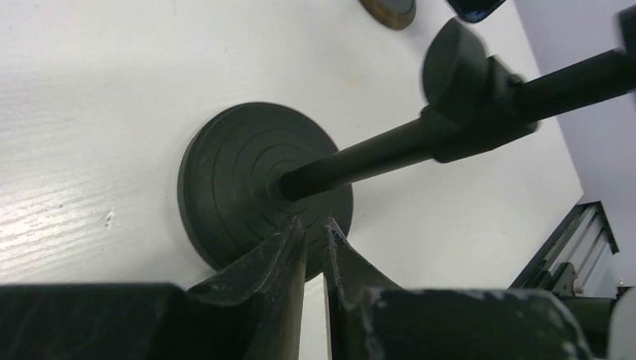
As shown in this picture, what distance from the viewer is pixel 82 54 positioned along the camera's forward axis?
6.81 inches

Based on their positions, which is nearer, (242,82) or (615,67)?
(615,67)

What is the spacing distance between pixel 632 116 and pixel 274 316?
68.3 centimetres

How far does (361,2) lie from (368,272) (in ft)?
0.973

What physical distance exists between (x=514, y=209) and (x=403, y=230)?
208 millimetres

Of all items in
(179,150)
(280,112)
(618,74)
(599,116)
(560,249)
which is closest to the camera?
(618,74)

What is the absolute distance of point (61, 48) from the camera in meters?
0.168

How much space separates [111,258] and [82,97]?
7.8 cm

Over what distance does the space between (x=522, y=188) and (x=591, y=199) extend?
0.898ft

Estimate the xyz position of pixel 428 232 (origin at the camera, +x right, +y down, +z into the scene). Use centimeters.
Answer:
(9.7, 4.6, 30.4)

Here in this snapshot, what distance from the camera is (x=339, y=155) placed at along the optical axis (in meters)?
0.159

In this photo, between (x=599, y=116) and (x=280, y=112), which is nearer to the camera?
(x=280, y=112)

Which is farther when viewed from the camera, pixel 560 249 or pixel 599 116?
pixel 599 116

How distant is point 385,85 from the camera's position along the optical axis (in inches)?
12.27

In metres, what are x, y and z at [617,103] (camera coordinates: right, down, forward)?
(0.471, -0.120, 0.540)

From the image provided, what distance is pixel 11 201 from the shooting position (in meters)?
0.145

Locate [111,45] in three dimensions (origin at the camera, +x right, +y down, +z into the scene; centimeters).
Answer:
(-10.6, -6.9, 18.2)

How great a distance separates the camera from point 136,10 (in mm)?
194

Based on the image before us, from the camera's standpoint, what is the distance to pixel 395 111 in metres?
0.313

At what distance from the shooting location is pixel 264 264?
0.298 feet

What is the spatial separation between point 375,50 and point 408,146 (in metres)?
0.220

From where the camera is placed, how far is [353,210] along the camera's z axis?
25.7 cm

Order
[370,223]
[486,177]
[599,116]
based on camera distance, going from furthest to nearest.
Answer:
[599,116] > [486,177] > [370,223]
